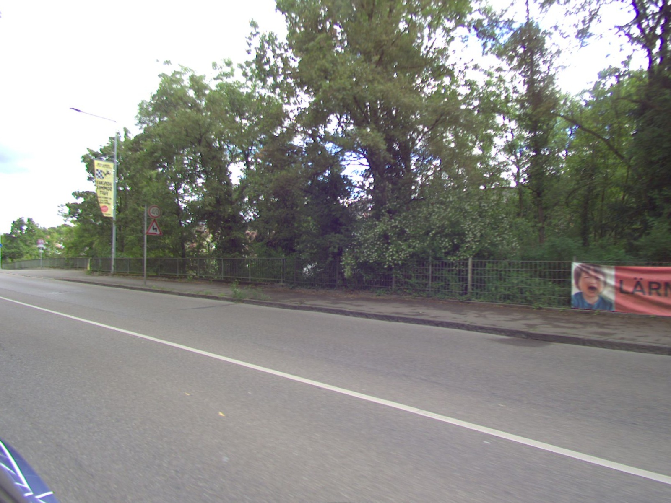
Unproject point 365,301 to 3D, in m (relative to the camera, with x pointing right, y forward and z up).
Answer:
(0.87, 12.16, -1.40)

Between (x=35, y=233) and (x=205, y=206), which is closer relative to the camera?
(x=205, y=206)

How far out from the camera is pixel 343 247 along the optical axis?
14.0m

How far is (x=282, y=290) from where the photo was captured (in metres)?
16.6

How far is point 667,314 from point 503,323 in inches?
127

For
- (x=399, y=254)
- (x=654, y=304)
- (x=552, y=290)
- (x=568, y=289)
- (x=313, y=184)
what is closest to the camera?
(x=654, y=304)

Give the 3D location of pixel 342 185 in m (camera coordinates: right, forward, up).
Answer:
(0.28, 14.99, 2.28)

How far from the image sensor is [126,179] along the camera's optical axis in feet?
98.9

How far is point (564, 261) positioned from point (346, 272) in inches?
243

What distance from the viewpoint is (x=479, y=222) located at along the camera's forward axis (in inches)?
474

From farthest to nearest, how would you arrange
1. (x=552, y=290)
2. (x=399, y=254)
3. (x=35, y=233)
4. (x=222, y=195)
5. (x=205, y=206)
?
(x=35, y=233) > (x=222, y=195) > (x=205, y=206) > (x=399, y=254) > (x=552, y=290)

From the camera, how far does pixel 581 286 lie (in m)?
9.14

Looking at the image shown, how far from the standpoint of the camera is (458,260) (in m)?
11.8

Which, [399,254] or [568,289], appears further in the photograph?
[399,254]

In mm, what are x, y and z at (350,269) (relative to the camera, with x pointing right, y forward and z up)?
(479, 13127, -549)

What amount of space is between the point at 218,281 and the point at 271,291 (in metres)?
4.66

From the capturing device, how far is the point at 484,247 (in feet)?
37.3

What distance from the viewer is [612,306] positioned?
875 centimetres

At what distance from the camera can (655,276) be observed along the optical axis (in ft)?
27.1

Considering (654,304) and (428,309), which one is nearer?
(654,304)

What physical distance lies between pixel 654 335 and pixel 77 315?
12596 millimetres

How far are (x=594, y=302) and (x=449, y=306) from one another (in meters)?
3.15

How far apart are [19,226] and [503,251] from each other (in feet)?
235
